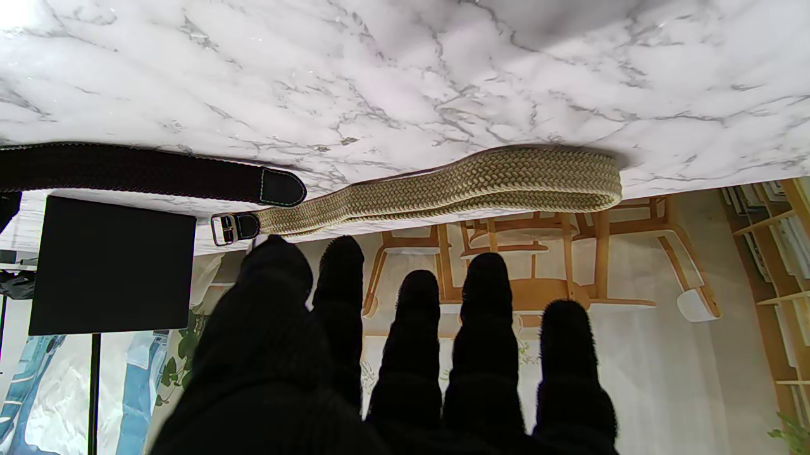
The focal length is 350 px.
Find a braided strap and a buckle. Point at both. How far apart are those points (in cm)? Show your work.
Braided strap: pixel (527, 177), depth ≈ 24.7 cm
Buckle: pixel (226, 232), depth ≈ 44.7 cm
Offset in the image plane ≈ 31.6 cm
Depth offset = 44.7 − 24.7 = 20.0 cm
Distance = √(offset in the image plane² + depth offset²) = √(31.6² + 20.0²) = 37.4 cm
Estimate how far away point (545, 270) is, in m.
0.61
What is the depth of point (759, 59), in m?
0.16
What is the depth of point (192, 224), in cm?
45.4
